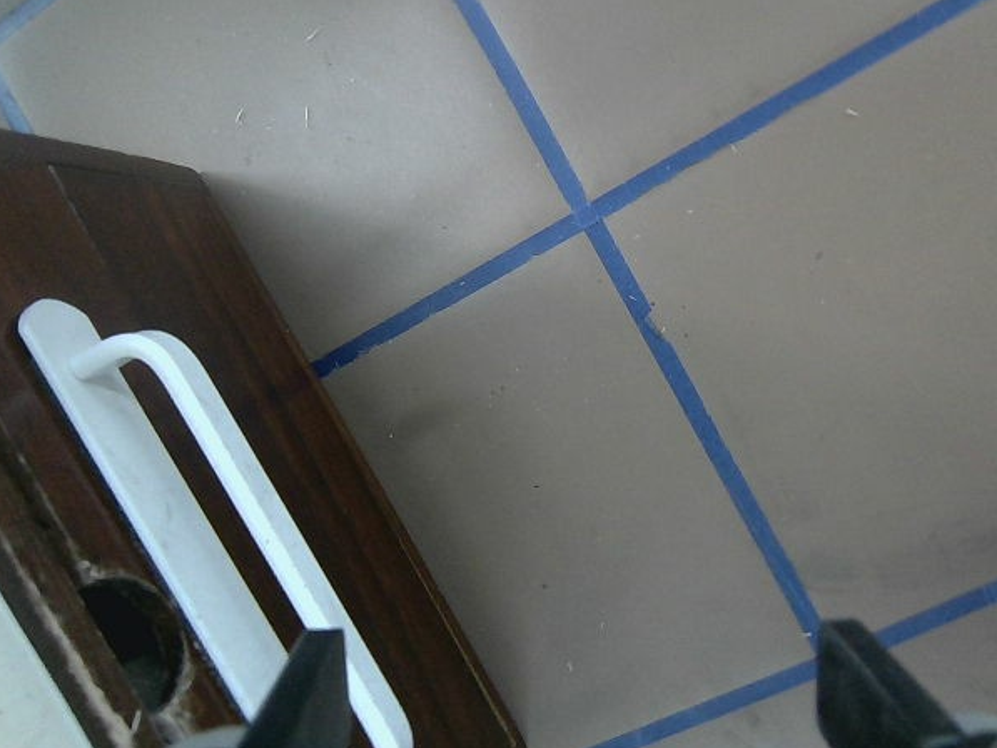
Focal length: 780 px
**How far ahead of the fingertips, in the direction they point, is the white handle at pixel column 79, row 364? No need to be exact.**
about 8 centimeters

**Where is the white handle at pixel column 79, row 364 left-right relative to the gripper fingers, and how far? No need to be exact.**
left by 14 centimeters

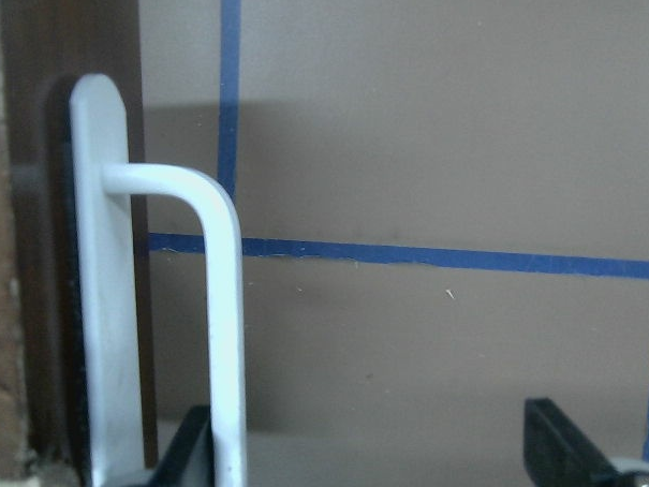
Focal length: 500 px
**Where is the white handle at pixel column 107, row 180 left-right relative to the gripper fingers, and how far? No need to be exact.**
left by 7 centimeters

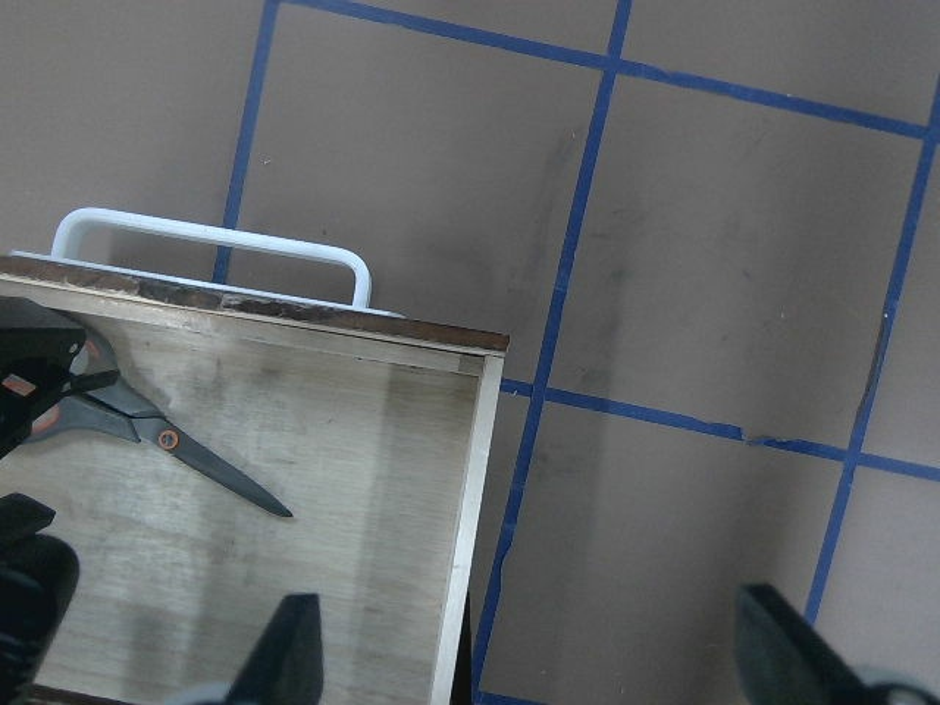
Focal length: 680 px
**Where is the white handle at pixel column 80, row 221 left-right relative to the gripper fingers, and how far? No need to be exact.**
left by 22 centimeters

